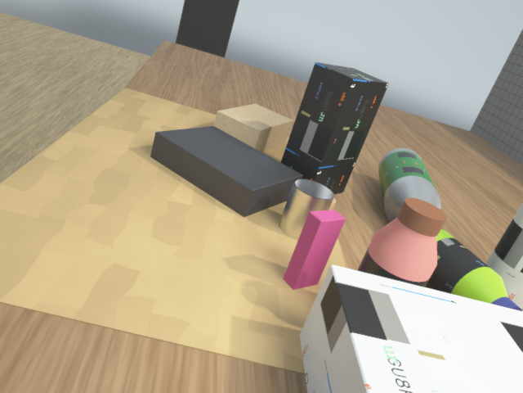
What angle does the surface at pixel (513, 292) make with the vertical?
0 deg

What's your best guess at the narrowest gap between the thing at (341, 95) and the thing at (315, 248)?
15.7 cm

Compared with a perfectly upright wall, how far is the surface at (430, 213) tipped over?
89 deg

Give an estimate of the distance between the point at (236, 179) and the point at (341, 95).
15.0 cm

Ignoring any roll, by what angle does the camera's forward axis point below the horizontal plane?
24 deg

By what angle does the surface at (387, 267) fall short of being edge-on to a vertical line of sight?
1 deg

